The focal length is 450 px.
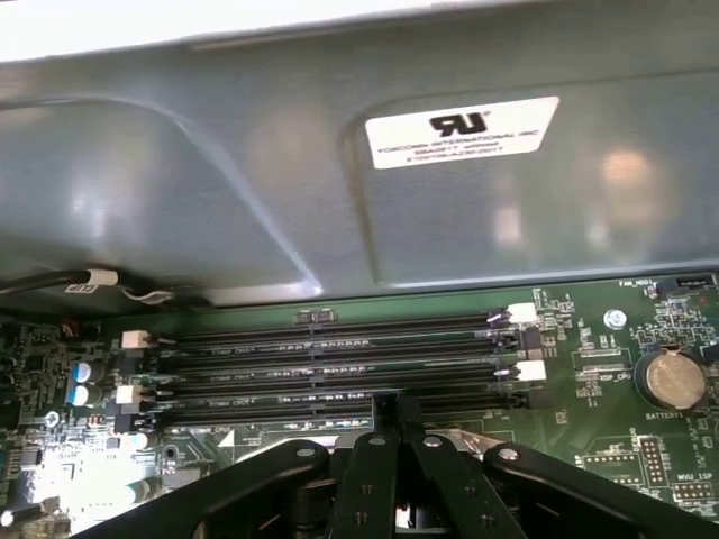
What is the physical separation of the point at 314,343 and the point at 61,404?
109 mm

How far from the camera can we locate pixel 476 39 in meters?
0.053

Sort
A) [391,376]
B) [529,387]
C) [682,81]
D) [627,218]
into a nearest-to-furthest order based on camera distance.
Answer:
[682,81] → [627,218] → [529,387] → [391,376]

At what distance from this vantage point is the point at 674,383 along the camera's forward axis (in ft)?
0.518

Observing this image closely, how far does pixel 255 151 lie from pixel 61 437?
0.559ft

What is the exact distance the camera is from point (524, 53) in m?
0.056

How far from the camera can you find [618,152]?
0.084 m

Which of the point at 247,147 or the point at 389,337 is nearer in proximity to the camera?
the point at 247,147

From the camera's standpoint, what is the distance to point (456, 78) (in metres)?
0.060

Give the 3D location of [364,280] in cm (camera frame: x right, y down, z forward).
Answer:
(0.1, 0.2, 16.0)

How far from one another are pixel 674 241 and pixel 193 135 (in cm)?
14.7

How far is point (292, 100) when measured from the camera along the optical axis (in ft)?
0.205

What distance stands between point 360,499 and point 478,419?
93mm

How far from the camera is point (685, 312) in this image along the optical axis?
170 mm

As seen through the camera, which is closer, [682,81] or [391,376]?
[682,81]

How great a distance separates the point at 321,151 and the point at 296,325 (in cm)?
11.4

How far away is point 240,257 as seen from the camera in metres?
0.141

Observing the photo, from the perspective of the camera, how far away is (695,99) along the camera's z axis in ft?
0.225

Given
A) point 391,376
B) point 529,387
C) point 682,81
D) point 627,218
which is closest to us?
point 682,81

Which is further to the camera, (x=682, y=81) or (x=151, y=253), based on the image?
(x=151, y=253)

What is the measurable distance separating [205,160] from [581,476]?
4.03 inches

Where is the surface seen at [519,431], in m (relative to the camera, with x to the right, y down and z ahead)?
(0.059, 0.058, 0.164)

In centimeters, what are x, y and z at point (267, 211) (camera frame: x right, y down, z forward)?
(-2.1, -1.4, 10.2)
